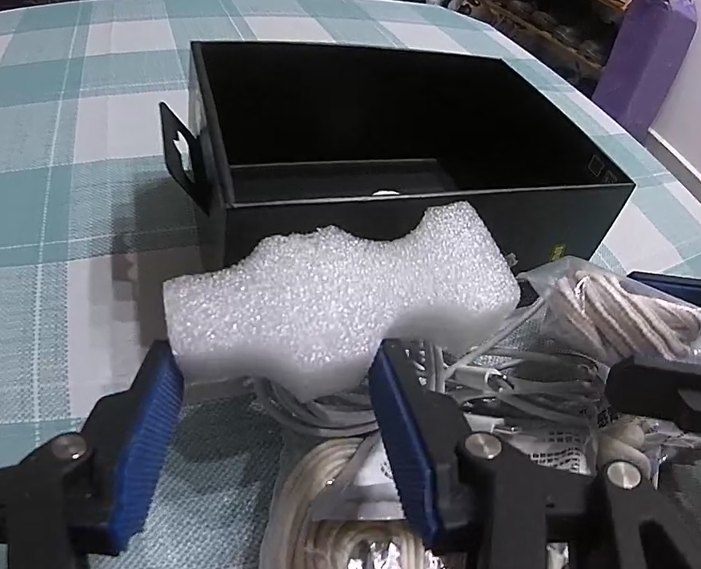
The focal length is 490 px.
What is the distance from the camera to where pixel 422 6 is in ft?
1.809

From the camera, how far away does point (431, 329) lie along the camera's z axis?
0.128 metres

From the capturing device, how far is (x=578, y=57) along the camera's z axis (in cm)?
131.7

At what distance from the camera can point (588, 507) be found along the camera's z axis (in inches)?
2.87

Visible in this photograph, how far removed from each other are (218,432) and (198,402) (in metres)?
0.014

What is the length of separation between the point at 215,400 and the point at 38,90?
0.260 metres

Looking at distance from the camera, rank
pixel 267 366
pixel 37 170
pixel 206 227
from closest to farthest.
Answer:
1. pixel 267 366
2. pixel 206 227
3. pixel 37 170

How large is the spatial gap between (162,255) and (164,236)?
1.3cm

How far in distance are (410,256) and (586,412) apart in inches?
3.37

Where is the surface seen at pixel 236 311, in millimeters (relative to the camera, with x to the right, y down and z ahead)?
(-26, 7, 113)

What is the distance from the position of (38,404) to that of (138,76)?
0.834 ft

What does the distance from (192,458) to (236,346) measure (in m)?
0.065

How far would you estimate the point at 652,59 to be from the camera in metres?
1.098

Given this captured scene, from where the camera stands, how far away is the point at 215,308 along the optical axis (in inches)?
4.42

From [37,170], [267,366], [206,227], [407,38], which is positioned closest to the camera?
[267,366]

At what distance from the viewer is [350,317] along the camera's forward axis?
119 millimetres

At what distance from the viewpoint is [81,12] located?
372 millimetres

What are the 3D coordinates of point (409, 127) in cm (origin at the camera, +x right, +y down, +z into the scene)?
(3.5, -8.8, 26.9)

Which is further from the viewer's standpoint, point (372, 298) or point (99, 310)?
point (99, 310)

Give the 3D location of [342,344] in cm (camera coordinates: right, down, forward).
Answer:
(-0.2, 1.4, 11.6)

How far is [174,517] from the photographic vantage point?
0.136 m

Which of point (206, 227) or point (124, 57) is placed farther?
point (124, 57)

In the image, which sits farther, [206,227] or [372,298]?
[206,227]
